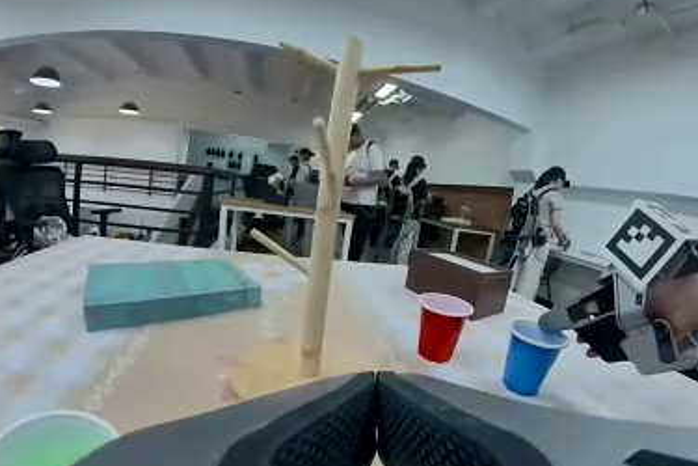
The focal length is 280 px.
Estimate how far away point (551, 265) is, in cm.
335.2
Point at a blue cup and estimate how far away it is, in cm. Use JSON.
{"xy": [535, 347], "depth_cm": 29.1}
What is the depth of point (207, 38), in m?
2.141
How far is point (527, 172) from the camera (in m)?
3.619
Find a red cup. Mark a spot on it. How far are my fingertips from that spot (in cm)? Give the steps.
Where the fingertips would meet: pixel (390, 366), depth ≈ 11.0 cm
Red cup: pixel (443, 315), depth ≈ 33.8 cm
Forward = object depth - fingertip depth = 33.8 - 11.0 = 22.8 cm
Right of the fingertips ≈ 8.3 cm
Down from the fingertips ≈ 4.6 cm
Total distance = sqrt(forward^2 + right^2 + down^2) = sqrt(22.8^2 + 8.3^2 + 4.6^2) = 24.7 cm
